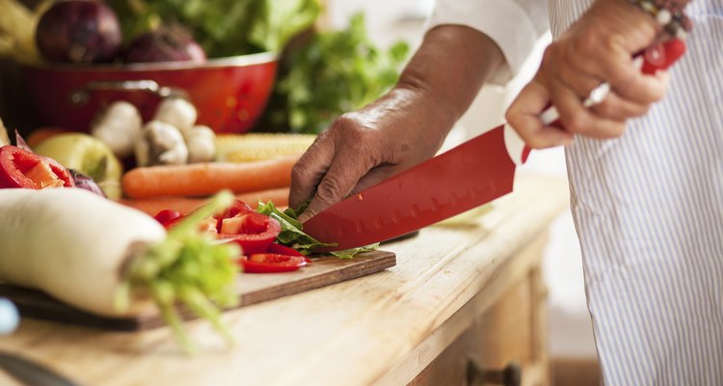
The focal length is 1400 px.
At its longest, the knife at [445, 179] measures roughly 0.30 metres.
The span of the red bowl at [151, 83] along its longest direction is 0.24 metres.
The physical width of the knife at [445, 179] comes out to 0.04 metres.
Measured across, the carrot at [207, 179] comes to 0.03 metres.
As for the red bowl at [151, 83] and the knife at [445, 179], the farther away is the red bowl.
